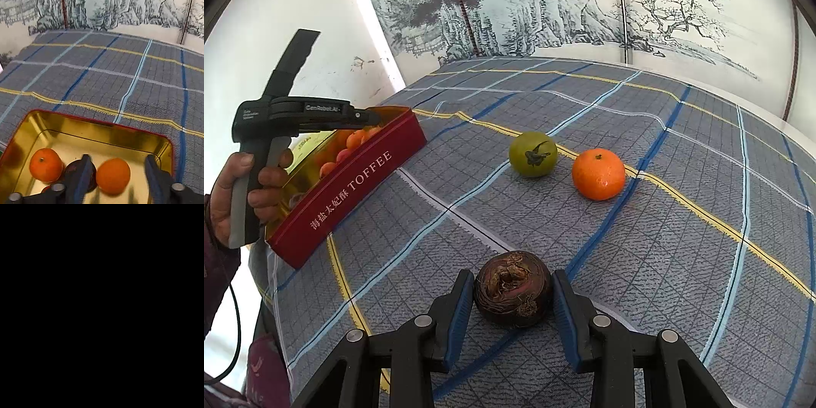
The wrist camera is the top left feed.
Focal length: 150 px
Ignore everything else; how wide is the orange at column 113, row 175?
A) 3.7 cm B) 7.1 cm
A

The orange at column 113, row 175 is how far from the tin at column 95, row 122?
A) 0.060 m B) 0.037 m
A

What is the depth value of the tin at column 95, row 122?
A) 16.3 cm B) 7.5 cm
A

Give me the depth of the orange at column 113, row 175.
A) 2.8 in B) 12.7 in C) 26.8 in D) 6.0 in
D

